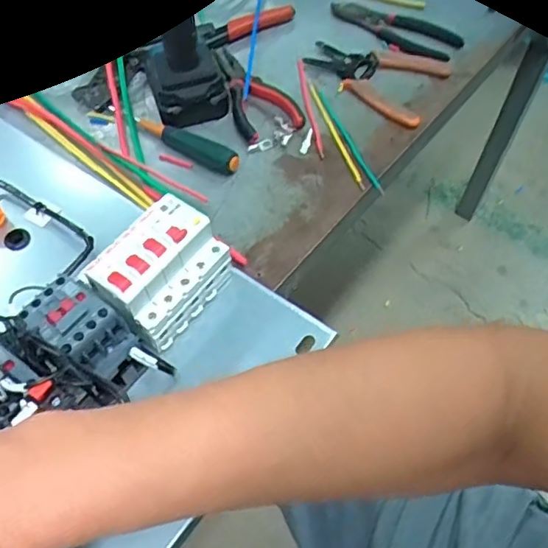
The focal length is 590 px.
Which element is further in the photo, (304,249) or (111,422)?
(304,249)

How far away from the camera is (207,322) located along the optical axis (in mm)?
483

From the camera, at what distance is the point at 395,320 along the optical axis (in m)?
1.19

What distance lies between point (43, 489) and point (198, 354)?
0.778 feet

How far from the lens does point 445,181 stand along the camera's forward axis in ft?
4.43

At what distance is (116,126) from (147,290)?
0.828ft

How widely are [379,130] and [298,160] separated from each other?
0.09 m

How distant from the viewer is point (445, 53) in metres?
0.64

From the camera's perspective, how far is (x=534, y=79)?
949 millimetres

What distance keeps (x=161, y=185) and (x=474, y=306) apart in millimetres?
859

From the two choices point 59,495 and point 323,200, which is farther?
point 323,200

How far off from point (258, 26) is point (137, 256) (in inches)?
14.38

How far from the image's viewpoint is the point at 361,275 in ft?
4.06

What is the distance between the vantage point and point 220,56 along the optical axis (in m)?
0.66

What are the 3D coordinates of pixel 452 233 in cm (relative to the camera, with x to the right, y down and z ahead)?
(39.0, -8.8, 128.0)

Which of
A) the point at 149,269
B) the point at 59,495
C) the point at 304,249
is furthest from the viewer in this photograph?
the point at 304,249

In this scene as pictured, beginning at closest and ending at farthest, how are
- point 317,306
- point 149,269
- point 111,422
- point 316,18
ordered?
point 111,422, point 149,269, point 316,18, point 317,306

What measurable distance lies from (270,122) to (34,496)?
0.45 metres

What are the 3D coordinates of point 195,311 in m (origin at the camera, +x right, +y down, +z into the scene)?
(-0.063, 0.030, 0.470)

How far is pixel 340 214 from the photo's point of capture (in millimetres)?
542

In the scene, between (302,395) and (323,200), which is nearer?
(302,395)

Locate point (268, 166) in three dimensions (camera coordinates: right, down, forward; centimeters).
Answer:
(-0.5, -10.6, 57.6)

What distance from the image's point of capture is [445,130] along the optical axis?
4.262 ft
